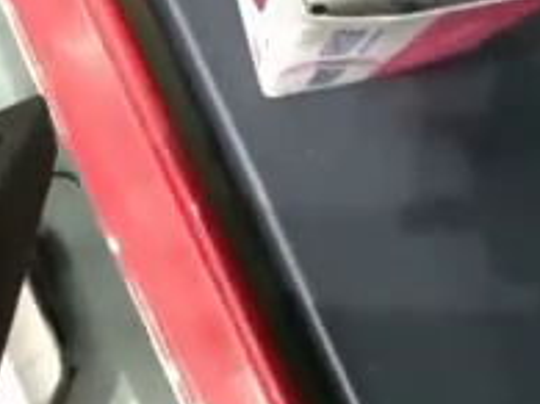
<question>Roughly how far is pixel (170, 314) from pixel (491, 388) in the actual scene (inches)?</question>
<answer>2.7 in or so.</answer>
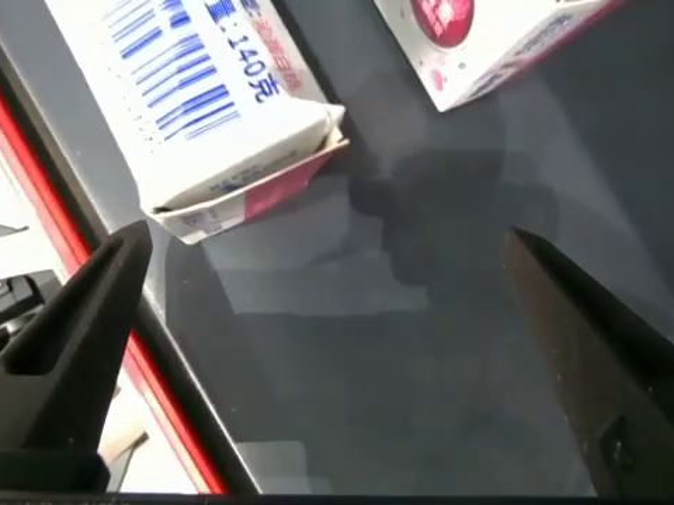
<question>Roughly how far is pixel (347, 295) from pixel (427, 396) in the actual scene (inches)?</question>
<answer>1.8 in or so.</answer>
